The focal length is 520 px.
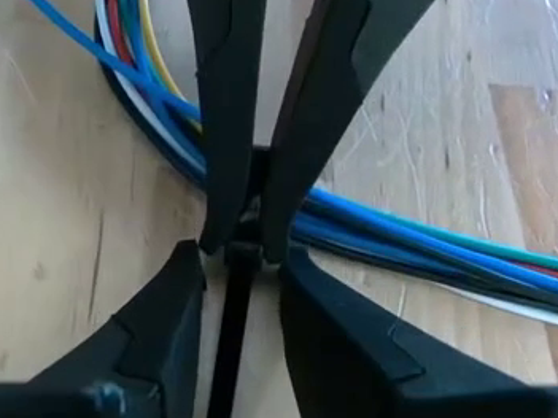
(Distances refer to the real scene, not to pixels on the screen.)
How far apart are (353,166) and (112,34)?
0.071 meters

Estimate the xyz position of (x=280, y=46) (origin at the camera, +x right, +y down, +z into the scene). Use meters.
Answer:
(0.000, -0.044, 0.140)

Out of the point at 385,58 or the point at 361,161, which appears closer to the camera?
the point at 385,58

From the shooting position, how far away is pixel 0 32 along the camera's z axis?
12.6 cm

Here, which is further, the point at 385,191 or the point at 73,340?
the point at 385,191

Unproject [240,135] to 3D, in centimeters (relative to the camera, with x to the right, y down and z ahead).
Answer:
(-0.7, -1.3, 9.4)

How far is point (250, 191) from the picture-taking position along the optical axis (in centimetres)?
10.3

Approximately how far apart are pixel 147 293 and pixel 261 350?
0.113 feet

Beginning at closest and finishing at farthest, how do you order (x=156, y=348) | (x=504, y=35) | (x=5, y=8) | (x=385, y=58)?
(x=156, y=348)
(x=385, y=58)
(x=5, y=8)
(x=504, y=35)

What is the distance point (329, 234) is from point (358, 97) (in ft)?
0.125

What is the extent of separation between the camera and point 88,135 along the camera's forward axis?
119 mm

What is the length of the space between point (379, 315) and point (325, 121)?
0.034m

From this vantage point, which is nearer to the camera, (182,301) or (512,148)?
(182,301)

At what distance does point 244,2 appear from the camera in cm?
8.3

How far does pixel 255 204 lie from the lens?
0.348ft

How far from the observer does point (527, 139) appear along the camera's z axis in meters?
0.144

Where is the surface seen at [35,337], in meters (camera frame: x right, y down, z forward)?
(-0.050, 0.027, 0.100)

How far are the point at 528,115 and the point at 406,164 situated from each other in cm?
3.9

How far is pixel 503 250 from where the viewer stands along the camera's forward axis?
0.417 ft

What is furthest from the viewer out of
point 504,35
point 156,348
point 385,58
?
point 504,35

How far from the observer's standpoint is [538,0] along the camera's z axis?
0.542 ft

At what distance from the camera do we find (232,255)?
0.111m

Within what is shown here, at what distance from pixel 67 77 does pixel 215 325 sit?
2.87 inches
